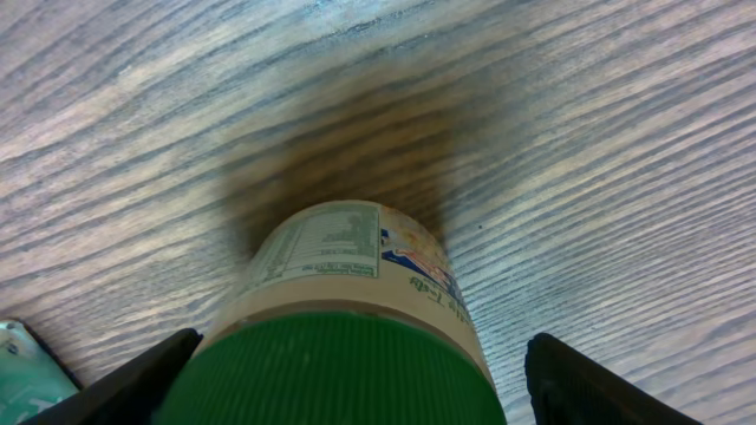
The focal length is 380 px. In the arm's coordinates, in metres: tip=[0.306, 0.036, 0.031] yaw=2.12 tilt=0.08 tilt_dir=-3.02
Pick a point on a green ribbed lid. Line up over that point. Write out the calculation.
Green ribbed lid: at (344, 355)
Going straight down, the gripper lands at: (371, 271)
Error right in the picture ~ -0.005 m
Error up in the picture ~ 0.022 m, after correcting for the viewing angle (in raw pixels, the point is below the landing spot)
Picture right, in the arm's axes = (cos(yaw), sin(yaw)) = (cos(2.12), sin(2.12)) = (-0.522, 0.853)
Picture up, in the arm's axes = (-sin(yaw), cos(yaw)) = (-0.853, -0.522)
Move = error right * picture right + error up * picture up = -0.005 * (-0.522, 0.853) + 0.022 * (-0.853, -0.522) = (-0.016, -0.016) m
Goal = tip + move = (0.306, 0.036) + (-0.016, -0.016) = (0.290, 0.020) m
Distance to move = sqrt((-0.016)**2 + (-0.016)**2) = 0.023 m
Lined up before moving (within 0.02 m)? 0.023 >= 0.02, so no
